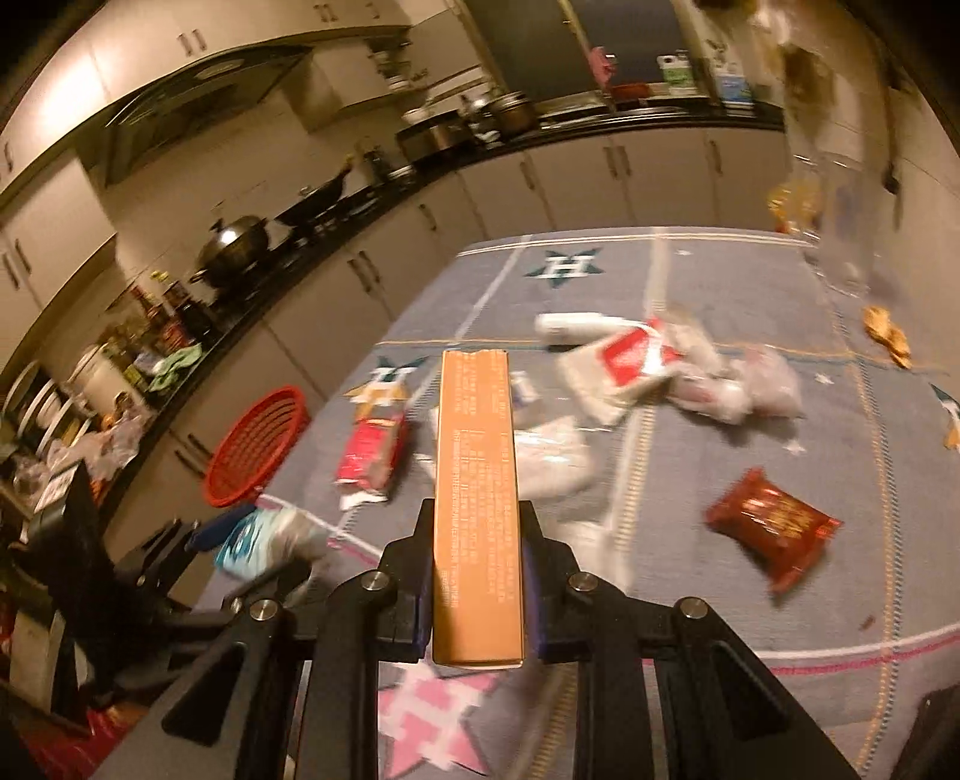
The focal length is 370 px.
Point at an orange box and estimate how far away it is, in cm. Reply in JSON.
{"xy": [478, 581], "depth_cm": 8.8}
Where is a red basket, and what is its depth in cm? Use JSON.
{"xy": [251, 453], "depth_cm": 51.9}
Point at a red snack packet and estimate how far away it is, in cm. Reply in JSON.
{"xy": [765, 518], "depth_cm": 14.2}
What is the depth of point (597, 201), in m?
1.270
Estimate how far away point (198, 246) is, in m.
1.021
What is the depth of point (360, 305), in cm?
114.1
